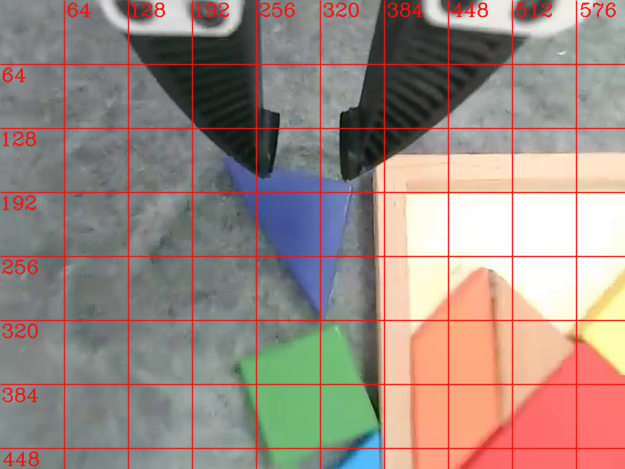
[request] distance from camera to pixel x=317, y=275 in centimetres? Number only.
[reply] 15.0
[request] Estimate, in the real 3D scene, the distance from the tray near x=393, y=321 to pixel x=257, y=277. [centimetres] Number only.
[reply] 4.9
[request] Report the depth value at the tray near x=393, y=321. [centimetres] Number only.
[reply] 14.4
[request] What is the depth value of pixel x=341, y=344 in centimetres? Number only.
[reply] 14.3
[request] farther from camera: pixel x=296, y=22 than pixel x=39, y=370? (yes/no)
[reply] yes
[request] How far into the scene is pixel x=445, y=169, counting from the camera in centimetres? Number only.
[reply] 15.4
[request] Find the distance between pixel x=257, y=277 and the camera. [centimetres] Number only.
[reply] 15.6
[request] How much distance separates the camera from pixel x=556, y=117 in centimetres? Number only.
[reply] 16.9
